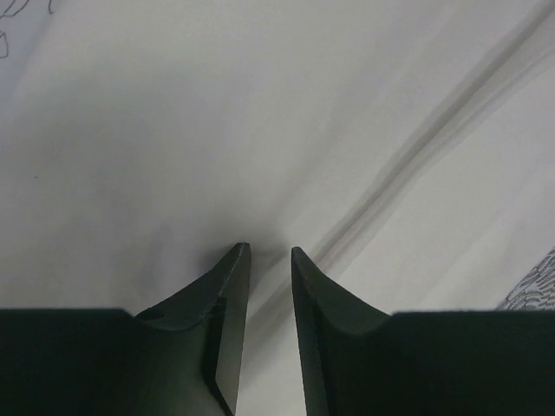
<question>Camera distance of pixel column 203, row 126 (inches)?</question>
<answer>I'd estimate 5.2 inches.</answer>
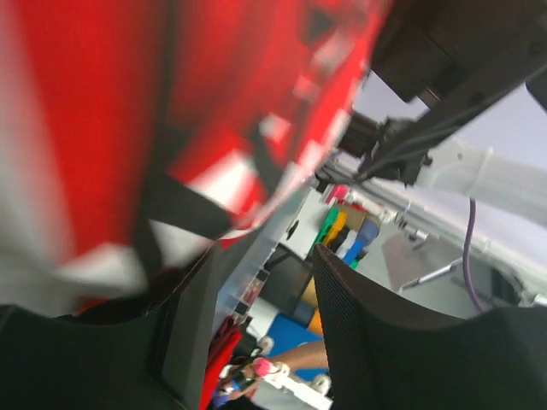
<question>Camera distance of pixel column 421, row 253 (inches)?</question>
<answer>I'd estimate 38.6 inches.</answer>
